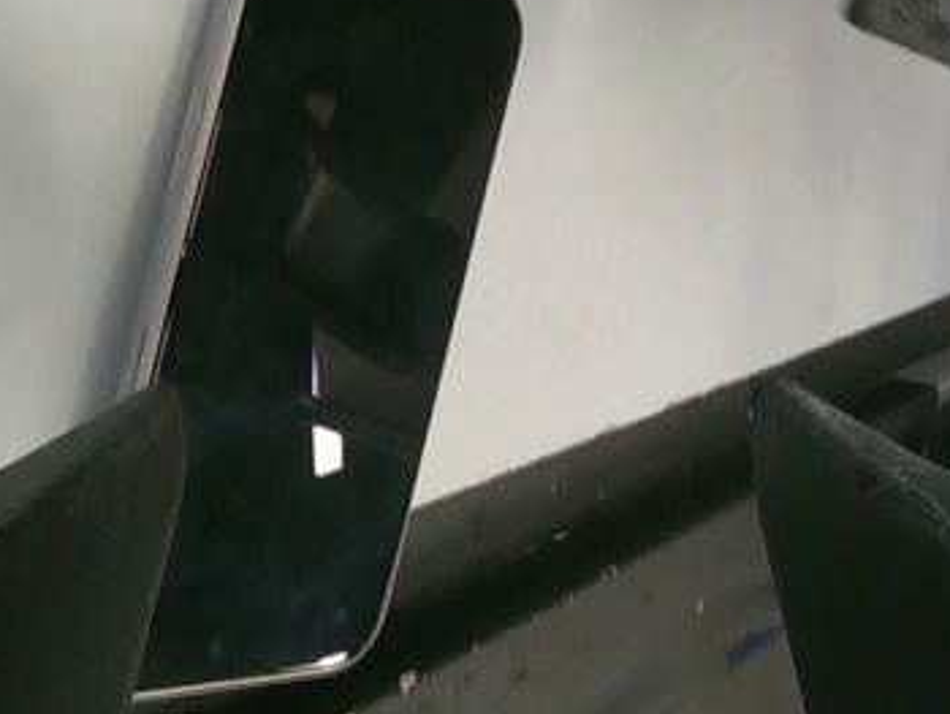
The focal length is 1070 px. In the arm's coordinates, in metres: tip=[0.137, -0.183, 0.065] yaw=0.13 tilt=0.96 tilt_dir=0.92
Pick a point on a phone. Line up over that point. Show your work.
Phone: pixel (351, 77)
Going straight down, the gripper lands at: (243, 304)
Gap right in the picture: about 0.026 m
Gap up in the picture: about 0.037 m
Picture right, in the arm's axes = (cos(yaw), sin(yaw)) = (cos(0.13), sin(0.13)) = (0.992, 0.130)
Picture up, in the arm's axes = (-sin(yaw), cos(yaw)) = (-0.130, 0.992)
Move = gap right * picture right + gap up * picture up = 0.026 * (0.992, 0.130) + 0.037 * (-0.130, 0.992) = (0.021, 0.040) m
Goal = tip + move = (0.137, -0.183) + (0.021, 0.040) = (0.158, -0.143) m
Distance to move = sqrt(0.021^2 + 0.040^2) = 0.045 m
Lined up before moving (within 0.02 m)? 0.045 >= 0.02, so no
